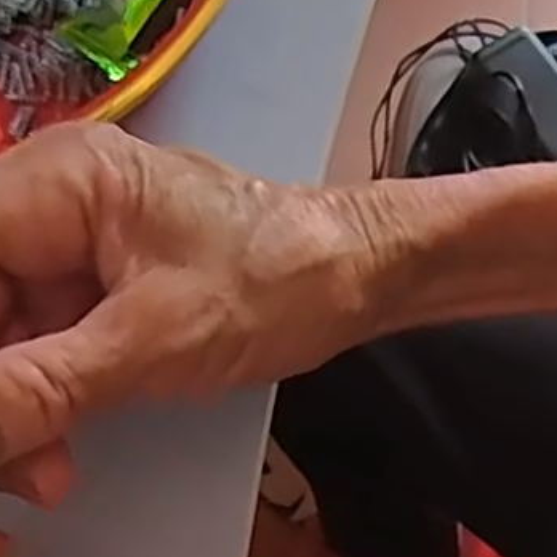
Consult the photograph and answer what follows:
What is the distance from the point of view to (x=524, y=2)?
1.41 m

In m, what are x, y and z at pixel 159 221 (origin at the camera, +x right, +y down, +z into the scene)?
(-0.026, -0.013, 0.214)

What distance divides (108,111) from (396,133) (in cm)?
51.0

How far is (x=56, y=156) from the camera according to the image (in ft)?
0.70

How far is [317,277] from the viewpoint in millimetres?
217

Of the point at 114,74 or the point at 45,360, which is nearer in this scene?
the point at 45,360

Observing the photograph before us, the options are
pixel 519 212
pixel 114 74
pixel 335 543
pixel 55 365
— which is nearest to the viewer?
pixel 55 365

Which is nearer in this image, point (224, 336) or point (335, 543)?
point (224, 336)

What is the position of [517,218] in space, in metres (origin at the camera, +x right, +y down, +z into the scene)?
(0.062, -0.016, 0.244)

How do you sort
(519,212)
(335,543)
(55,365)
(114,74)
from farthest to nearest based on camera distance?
(335,543) > (114,74) > (519,212) > (55,365)

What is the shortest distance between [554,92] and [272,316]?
543 millimetres

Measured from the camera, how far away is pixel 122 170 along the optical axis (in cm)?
21.8

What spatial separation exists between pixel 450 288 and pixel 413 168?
1.654 ft

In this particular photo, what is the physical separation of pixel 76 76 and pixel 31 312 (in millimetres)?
95

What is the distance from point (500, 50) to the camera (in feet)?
2.34

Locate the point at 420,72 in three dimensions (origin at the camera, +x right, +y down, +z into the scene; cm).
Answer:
(11.5, -16.7, 77.5)

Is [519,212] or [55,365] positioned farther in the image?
[519,212]

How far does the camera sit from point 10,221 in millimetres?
210

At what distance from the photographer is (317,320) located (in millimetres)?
221

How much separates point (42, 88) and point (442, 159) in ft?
1.61

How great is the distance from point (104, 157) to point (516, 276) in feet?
0.36

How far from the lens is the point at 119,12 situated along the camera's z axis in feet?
0.96

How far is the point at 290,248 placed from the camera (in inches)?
8.45
